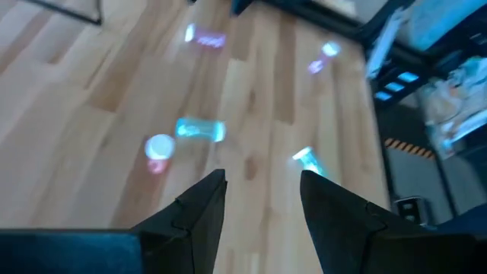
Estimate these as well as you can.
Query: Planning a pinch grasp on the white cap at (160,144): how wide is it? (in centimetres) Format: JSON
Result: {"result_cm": 2.9}
